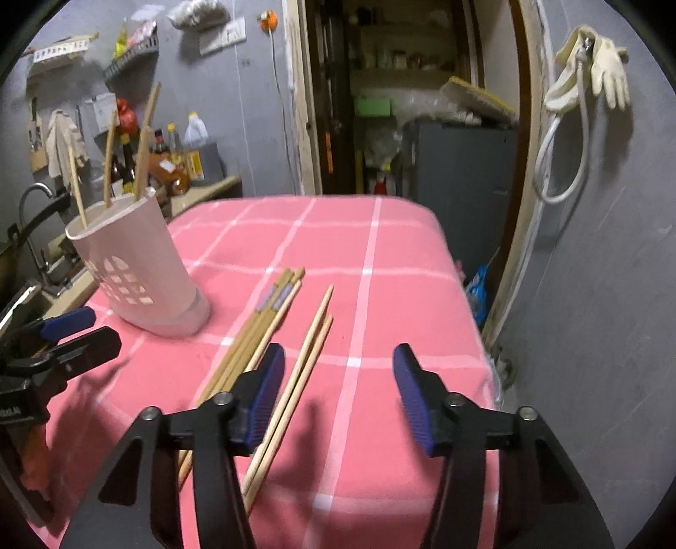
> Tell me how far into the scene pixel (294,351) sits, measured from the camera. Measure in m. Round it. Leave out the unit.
0.19
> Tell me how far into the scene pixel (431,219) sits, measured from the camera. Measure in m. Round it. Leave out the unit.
0.38
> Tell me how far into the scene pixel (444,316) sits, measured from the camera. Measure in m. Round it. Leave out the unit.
0.21
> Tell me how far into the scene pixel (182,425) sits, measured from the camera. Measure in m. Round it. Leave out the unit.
0.06
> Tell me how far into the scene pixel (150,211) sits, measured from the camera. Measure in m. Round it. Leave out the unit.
0.16
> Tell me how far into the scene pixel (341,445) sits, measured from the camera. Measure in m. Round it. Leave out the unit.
0.13
